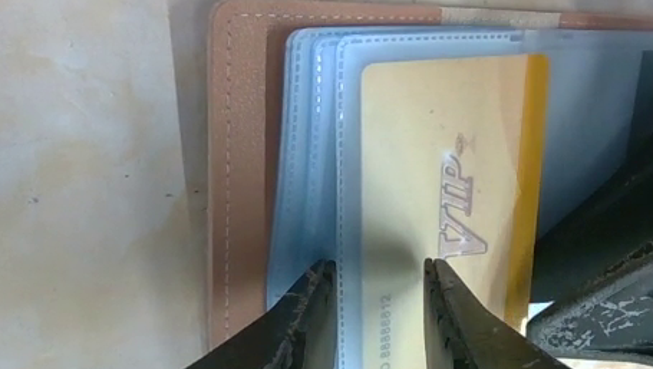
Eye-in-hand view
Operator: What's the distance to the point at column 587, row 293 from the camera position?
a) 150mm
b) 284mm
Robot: a) 150mm
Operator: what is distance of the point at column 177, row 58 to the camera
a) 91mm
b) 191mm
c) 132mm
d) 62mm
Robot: c) 132mm
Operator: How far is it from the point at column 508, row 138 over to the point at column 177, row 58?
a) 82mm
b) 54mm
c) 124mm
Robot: a) 82mm
